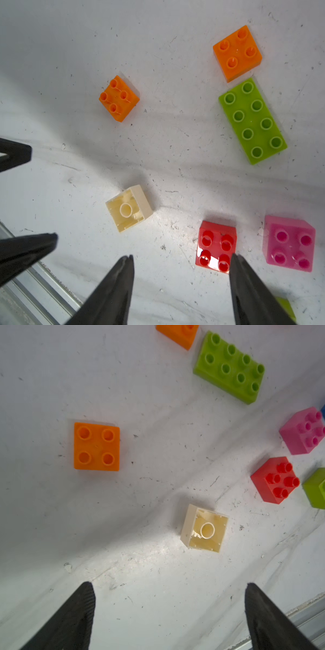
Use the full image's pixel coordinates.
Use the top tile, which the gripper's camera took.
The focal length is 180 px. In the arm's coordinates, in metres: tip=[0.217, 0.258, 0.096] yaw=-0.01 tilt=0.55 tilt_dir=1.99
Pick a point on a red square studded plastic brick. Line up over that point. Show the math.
Red square studded plastic brick: at (215, 244)
Going straight down, the gripper lands at: (201, 227)
Offset right in the picture ≈ 0.012 m
Offset up in the picture ≈ -0.013 m
Picture right, in the arm's axes = (cos(yaw), sin(yaw)) = (cos(-0.01), sin(-0.01)) = (1.000, -0.010)
Picture up, in the arm's axes = (-sin(yaw), cos(yaw)) = (0.010, 1.000)
Move = offset right * picture right + offset up * picture up = 0.012 * (1.000, -0.010) + (-0.013) * (0.010, 1.000) = (0.012, -0.013) m
New position = tip + move = (0.217, 0.258) + (0.012, -0.013) = (0.229, 0.245) m
Length of the move = sqrt(0.012^2 + (-0.013)^2) = 0.018 m
Already lined up (within 0.02 m)? 0.018 < 0.02, so yes
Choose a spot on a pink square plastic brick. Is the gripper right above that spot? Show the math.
Pink square plastic brick: at (289, 243)
Going straight down, the gripper lands at: (201, 227)
Offset right in the picture ≈ 0.069 m
Offset up in the picture ≈ -0.006 m
Picture right, in the arm's axes = (cos(yaw), sin(yaw)) = (cos(-0.01), sin(-0.01)) = (1.000, -0.010)
Picture up, in the arm's axes = (-sin(yaw), cos(yaw)) = (0.010, 1.000)
Move = offset right * picture right + offset up * picture up = 0.069 * (1.000, -0.010) + (-0.006) * (0.010, 1.000) = (0.069, -0.007) m
New position = tip + move = (0.217, 0.258) + (0.069, -0.007) = (0.286, 0.251) m
Length of the move = sqrt(0.069^2 + (-0.007)^2) = 0.069 m
Lined up (within 0.02 m)? 0.069 >= 0.02, so no
